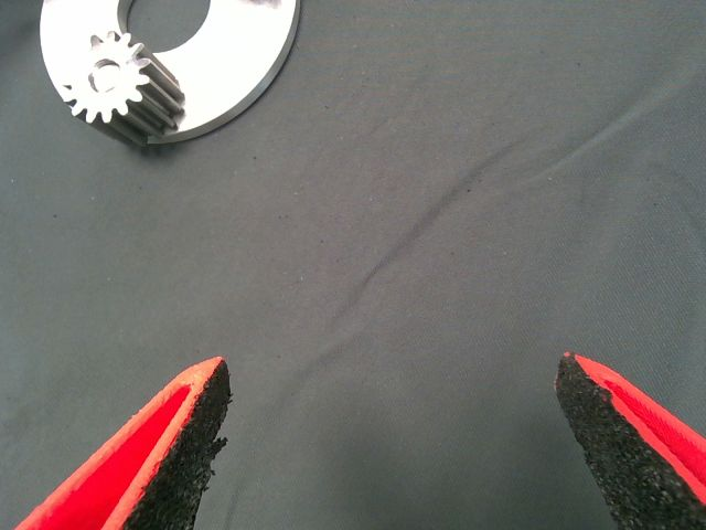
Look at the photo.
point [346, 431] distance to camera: 17.9 centimeters
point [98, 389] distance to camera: 19.3 centimeters
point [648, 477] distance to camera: 6.8 centimeters
